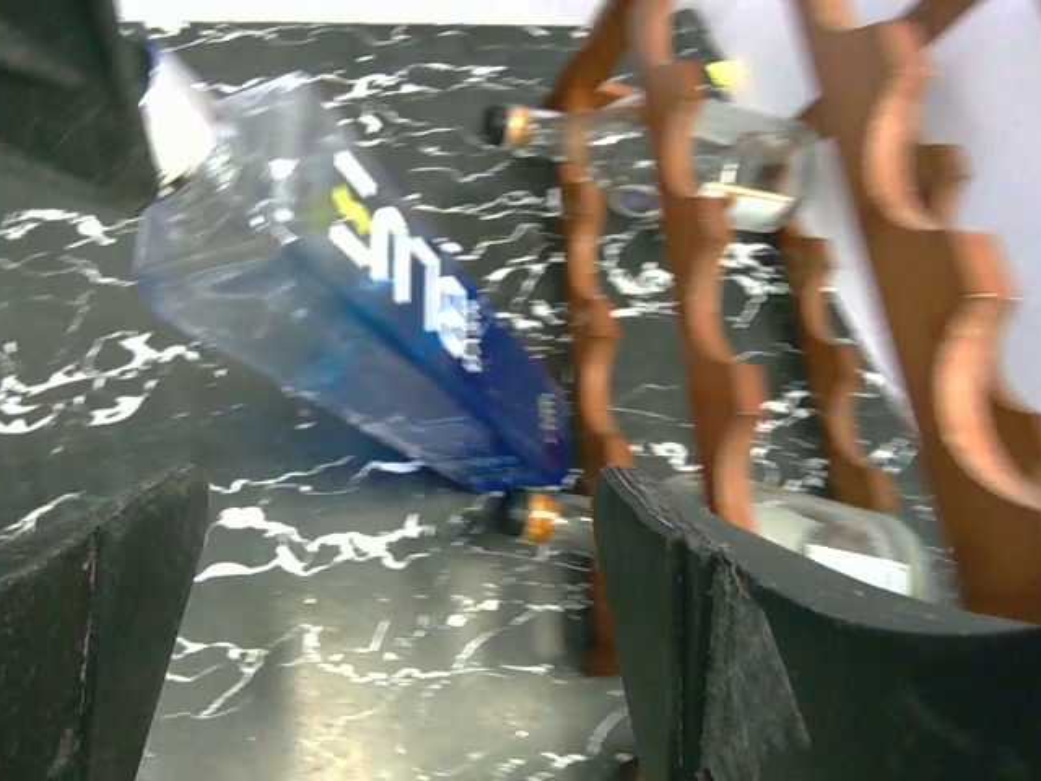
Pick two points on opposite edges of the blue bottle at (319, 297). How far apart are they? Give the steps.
True size ≈ 7.4 cm
Edges: (242, 361), (415, 220)
Apparent size = √((415 − 242)² + (361 − 220)²) = 223 px
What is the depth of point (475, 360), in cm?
27.7
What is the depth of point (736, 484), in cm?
32.1
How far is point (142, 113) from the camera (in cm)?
14.8
